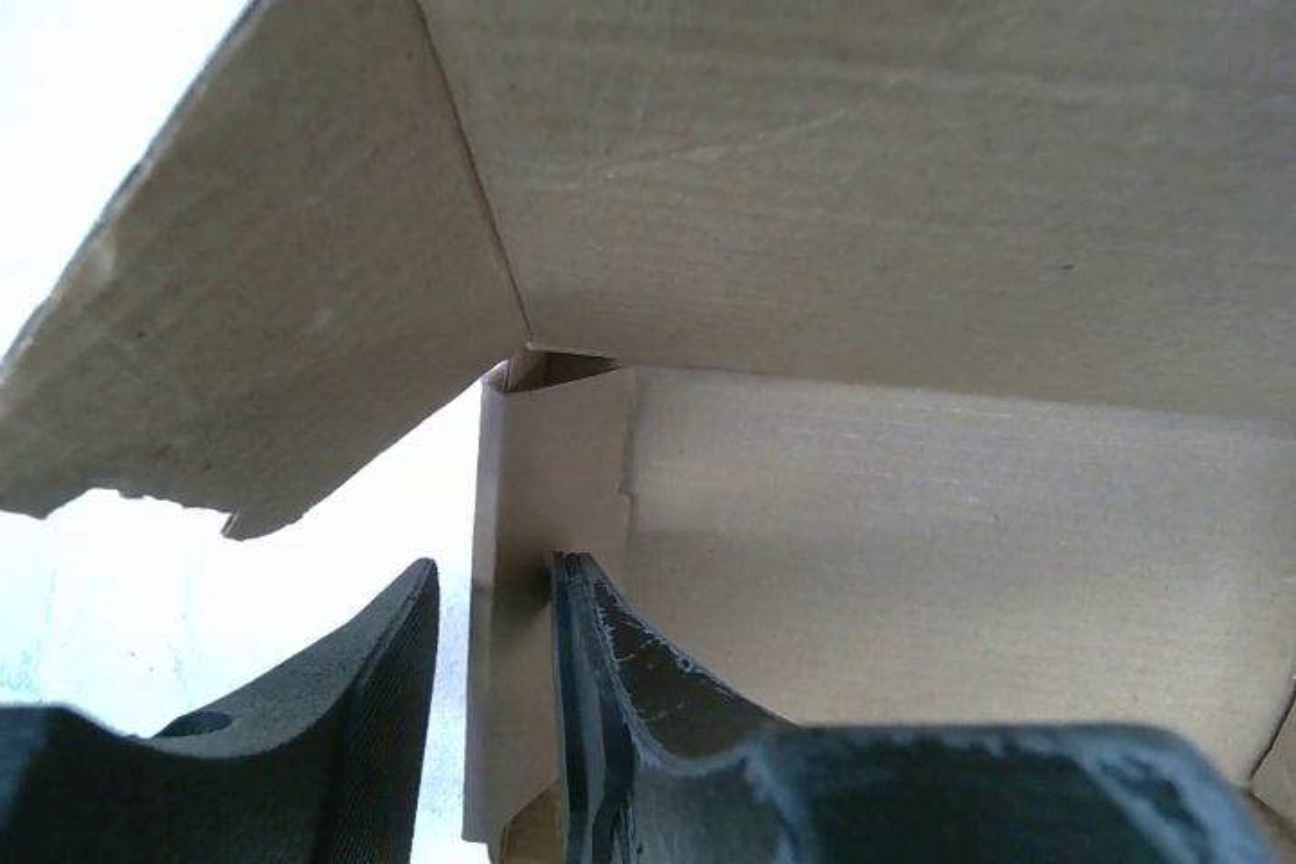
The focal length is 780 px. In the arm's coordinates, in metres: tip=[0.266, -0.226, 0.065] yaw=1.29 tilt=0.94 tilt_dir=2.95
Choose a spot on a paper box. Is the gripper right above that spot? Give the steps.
Paper box: pixel (861, 247)
Where the gripper would land: (505, 565)
Error right in the picture: about 0.049 m
Error up in the picture: about 0.040 m
Picture right, in the arm's axes = (cos(yaw), sin(yaw)) = (cos(1.29), sin(1.29)) = (0.277, 0.961)
Picture up, in the arm's axes = (-sin(yaw), cos(yaw)) = (-0.961, 0.277)
Move = error right * picture right + error up * picture up = 0.049 * (0.277, 0.961) + 0.040 * (-0.961, 0.277) = (-0.025, 0.058) m
Target = tip + move = (0.266, -0.226) + (-0.025, 0.058) = (0.241, -0.168) m
Distance to move = sqrt((-0.025)^2 + 0.058^2) = 0.063 m
Lined up (within 0.02 m)? 0.063 >= 0.02, so no
